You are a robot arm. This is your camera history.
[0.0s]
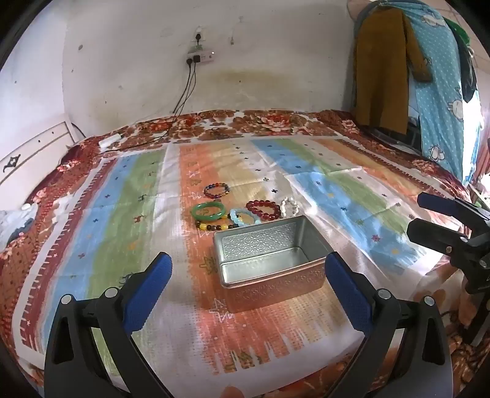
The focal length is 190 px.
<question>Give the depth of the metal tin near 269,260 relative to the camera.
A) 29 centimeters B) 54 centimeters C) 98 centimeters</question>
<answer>A</answer>
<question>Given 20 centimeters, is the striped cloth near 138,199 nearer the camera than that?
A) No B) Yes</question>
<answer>A</answer>
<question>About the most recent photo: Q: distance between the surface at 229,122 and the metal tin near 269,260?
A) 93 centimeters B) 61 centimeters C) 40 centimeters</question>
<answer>A</answer>
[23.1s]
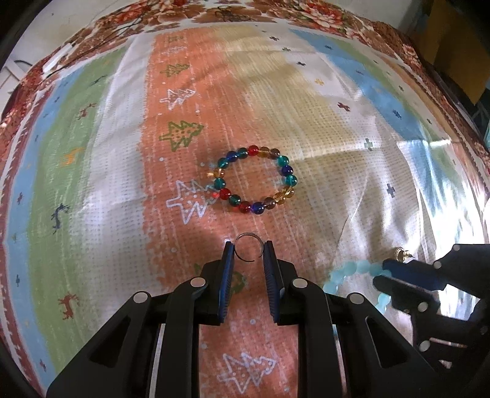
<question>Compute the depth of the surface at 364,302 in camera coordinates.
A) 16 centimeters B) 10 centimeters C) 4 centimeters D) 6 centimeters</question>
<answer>D</answer>
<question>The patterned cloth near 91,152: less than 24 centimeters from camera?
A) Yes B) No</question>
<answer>A</answer>
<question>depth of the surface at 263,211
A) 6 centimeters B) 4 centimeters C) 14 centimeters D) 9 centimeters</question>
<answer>C</answer>
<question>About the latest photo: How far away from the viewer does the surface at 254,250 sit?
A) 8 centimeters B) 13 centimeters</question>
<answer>B</answer>
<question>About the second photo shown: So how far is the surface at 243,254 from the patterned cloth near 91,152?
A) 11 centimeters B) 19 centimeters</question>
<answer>B</answer>
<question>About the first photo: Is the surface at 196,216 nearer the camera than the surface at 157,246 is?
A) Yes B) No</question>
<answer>B</answer>
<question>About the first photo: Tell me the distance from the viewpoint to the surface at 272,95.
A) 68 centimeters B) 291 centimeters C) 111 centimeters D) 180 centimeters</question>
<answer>C</answer>
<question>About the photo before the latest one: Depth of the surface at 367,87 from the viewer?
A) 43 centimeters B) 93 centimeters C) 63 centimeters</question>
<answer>B</answer>
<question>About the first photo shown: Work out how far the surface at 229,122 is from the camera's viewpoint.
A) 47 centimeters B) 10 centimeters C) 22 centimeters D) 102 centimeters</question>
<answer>D</answer>
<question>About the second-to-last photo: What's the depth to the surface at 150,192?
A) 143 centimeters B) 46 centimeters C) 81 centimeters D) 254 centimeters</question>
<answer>B</answer>
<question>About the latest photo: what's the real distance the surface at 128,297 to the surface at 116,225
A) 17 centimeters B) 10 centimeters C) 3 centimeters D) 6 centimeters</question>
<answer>D</answer>
